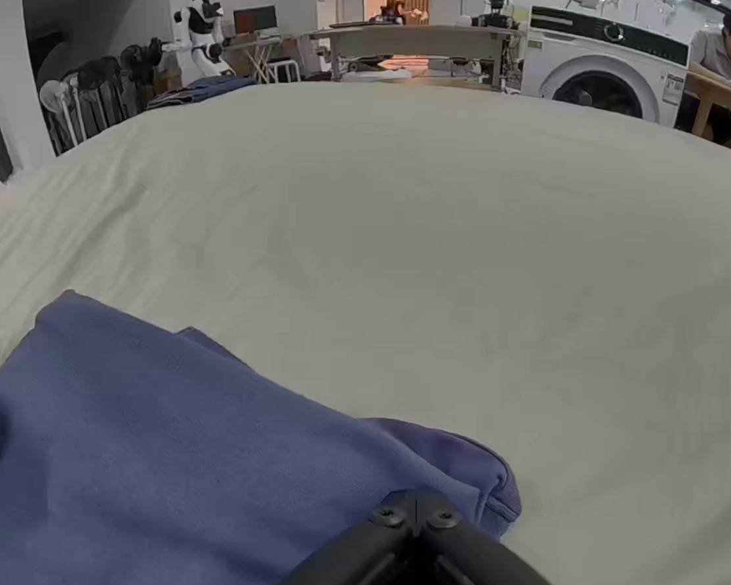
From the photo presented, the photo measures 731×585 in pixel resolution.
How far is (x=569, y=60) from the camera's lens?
3.211 feet

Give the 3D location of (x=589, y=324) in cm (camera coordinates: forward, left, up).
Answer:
(16.5, -11.3, -1.4)

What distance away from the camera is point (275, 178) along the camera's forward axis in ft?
1.102

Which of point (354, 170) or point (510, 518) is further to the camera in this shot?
point (354, 170)

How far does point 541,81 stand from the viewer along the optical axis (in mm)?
1074

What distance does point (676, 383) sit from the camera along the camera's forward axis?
0.130 m

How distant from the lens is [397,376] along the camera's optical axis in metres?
0.152

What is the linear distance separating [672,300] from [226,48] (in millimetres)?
5074

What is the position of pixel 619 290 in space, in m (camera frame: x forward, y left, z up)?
(0.183, -0.147, 0.004)

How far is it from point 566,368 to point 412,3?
670.1 centimetres

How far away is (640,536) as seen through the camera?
0.282 ft

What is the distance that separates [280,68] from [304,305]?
454.6cm

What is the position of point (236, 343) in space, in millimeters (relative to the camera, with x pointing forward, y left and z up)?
(175, 63, -24)

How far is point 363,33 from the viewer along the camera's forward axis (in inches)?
50.14

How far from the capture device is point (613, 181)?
0.317 m

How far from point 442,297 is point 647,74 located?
1.347 m

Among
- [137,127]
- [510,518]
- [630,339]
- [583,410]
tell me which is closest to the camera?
[510,518]

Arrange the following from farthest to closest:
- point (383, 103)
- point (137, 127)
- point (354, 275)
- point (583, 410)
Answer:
point (137, 127), point (383, 103), point (354, 275), point (583, 410)

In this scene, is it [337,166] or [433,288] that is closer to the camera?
[433,288]

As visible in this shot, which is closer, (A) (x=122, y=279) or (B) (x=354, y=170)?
(A) (x=122, y=279)

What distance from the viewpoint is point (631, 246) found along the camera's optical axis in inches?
8.68

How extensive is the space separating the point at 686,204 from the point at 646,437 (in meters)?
0.319

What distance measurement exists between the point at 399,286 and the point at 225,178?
25.1 centimetres
